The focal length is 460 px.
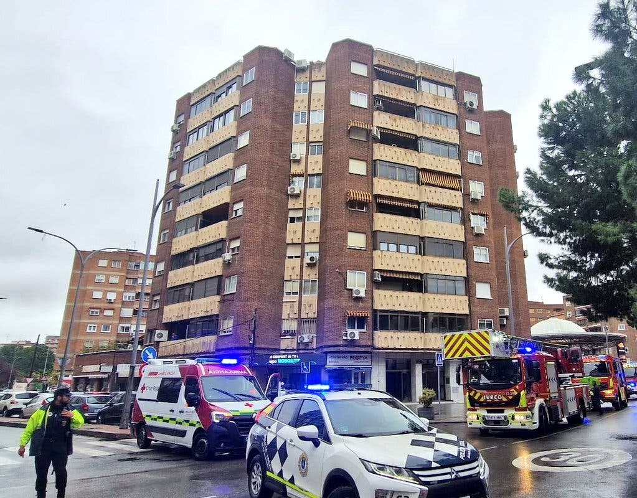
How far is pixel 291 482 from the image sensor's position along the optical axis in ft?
19.5

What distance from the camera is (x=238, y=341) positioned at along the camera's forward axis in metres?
28.9

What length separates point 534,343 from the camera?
15.2m

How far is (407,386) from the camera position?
101 feet

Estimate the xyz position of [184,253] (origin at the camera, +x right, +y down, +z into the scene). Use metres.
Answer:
(-10.41, 0.31, 35.97)

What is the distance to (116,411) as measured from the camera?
68.5 feet

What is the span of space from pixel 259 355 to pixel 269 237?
7.84 meters

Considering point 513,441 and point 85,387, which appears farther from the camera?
point 85,387

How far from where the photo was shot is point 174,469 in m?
9.73

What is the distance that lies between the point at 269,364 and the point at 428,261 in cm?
1268

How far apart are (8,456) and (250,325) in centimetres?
1735

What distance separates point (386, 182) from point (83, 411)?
2267 centimetres

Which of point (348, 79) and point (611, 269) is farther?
point (348, 79)

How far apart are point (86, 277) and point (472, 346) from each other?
7250 cm

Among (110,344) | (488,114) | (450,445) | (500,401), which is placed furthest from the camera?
(110,344)

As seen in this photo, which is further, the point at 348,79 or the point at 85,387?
the point at 85,387

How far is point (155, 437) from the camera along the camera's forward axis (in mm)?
12547

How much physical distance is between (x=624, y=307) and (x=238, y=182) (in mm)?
25199

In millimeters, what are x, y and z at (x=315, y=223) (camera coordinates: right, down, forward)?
(-216, -1792, 32062)

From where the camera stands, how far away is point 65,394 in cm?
695

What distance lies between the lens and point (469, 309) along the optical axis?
32.2 meters

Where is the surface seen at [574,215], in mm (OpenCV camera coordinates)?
(7635, -994, 13797)

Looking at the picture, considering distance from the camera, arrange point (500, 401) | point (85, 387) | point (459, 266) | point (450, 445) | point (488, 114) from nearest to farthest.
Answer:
point (450, 445) → point (500, 401) → point (459, 266) → point (488, 114) → point (85, 387)
